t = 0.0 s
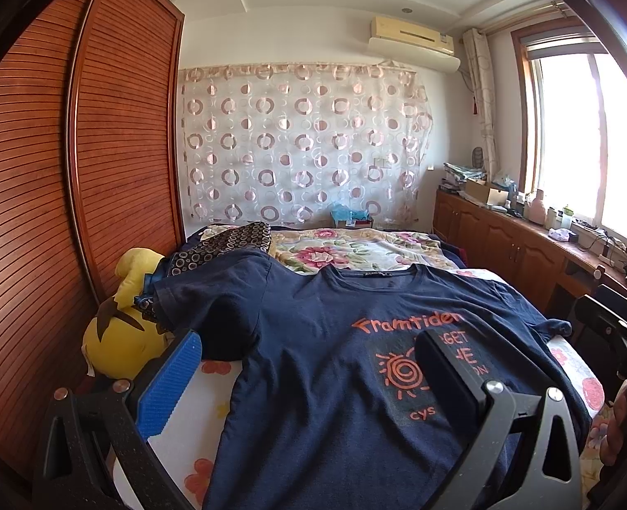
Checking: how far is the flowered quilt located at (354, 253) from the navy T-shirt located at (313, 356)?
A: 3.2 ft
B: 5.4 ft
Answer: A
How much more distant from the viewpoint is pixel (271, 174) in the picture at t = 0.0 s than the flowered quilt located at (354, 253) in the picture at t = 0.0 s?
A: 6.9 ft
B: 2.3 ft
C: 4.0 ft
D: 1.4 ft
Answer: B
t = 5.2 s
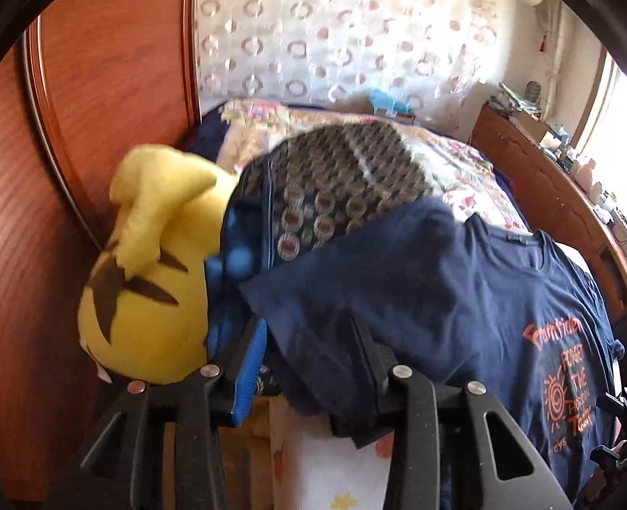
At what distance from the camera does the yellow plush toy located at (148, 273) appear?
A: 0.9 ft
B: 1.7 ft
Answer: A
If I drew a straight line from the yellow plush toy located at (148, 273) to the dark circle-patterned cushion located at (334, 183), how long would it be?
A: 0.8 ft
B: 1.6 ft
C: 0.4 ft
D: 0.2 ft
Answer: A
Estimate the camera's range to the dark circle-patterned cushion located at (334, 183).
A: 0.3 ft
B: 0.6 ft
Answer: B
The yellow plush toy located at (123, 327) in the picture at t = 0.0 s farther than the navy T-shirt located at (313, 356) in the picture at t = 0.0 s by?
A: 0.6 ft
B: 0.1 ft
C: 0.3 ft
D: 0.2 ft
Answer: C
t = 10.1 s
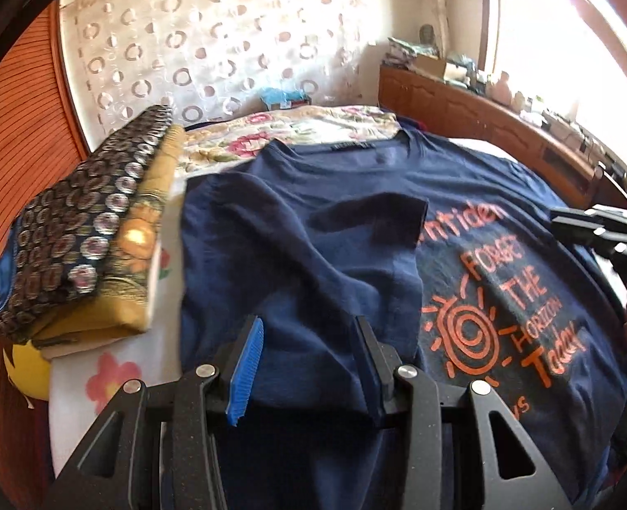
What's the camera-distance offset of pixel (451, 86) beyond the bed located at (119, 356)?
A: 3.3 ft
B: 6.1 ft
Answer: A
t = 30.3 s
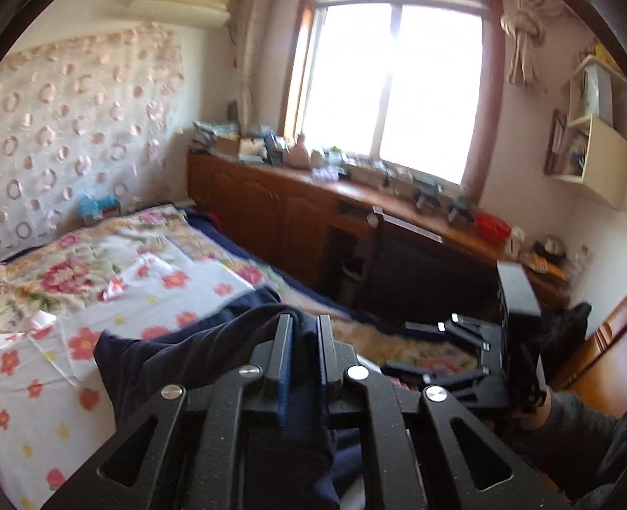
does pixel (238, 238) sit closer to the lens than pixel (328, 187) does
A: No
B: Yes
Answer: A
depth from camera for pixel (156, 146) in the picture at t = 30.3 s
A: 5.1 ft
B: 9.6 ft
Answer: A
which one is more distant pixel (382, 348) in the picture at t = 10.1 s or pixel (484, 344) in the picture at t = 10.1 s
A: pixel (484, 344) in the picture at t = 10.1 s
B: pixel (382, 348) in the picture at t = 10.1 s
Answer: A
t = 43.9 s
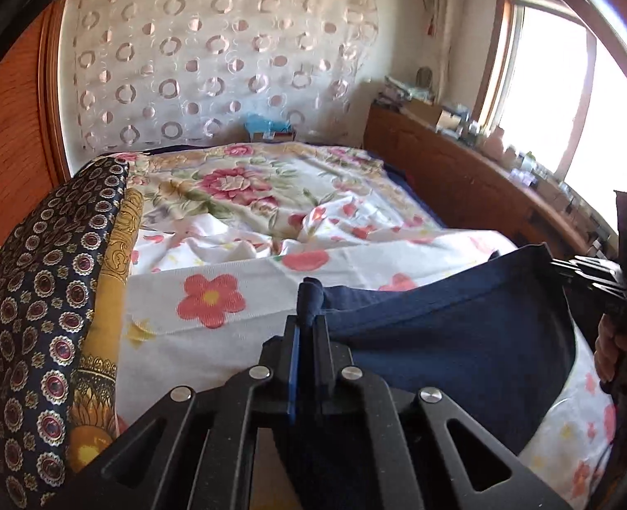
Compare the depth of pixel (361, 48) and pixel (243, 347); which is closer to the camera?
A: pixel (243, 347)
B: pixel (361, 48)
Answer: A
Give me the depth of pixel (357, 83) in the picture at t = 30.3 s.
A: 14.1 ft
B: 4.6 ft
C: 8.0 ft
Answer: B
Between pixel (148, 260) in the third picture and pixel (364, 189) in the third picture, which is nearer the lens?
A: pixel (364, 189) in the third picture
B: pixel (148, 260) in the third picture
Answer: B
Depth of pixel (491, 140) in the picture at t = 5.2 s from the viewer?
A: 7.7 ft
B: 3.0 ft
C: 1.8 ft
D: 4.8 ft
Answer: D
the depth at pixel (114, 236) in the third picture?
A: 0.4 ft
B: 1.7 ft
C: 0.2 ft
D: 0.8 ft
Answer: A
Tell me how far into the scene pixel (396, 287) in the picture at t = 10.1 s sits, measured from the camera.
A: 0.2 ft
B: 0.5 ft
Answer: B
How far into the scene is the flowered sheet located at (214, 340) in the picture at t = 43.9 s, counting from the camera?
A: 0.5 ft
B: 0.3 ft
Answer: A
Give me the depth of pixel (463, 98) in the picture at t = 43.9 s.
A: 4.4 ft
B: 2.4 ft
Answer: A
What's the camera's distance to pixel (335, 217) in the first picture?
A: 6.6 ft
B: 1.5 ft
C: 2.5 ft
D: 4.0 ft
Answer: A
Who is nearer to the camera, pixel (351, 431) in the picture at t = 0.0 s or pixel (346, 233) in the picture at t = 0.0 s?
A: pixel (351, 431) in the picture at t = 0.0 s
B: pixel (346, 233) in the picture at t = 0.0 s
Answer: A
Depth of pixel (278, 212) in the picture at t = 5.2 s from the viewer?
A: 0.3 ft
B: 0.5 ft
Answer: B
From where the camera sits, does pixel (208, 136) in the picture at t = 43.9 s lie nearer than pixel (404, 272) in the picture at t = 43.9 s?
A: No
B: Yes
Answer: A
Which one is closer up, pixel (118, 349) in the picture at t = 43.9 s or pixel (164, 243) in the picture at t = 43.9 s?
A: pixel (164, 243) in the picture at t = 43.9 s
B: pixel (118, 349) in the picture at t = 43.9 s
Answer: B
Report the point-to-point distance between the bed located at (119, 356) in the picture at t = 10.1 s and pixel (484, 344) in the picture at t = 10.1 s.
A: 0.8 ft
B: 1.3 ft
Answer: A
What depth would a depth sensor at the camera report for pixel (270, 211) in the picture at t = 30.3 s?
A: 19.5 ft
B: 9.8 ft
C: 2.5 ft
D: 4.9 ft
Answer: D
